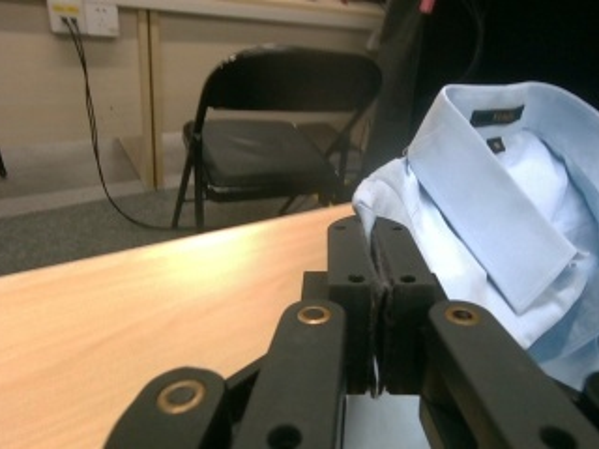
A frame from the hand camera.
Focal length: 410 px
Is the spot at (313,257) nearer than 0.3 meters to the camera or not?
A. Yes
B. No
B
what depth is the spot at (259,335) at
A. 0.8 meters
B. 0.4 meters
B
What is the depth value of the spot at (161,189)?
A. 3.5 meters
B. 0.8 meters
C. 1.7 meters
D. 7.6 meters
C
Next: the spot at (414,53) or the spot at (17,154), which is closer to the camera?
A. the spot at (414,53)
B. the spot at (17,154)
A
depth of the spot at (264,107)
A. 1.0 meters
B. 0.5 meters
A
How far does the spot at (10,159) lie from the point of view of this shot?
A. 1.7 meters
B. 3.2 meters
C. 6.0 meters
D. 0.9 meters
A
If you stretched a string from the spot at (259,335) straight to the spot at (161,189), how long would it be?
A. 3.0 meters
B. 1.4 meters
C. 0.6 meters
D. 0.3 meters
B
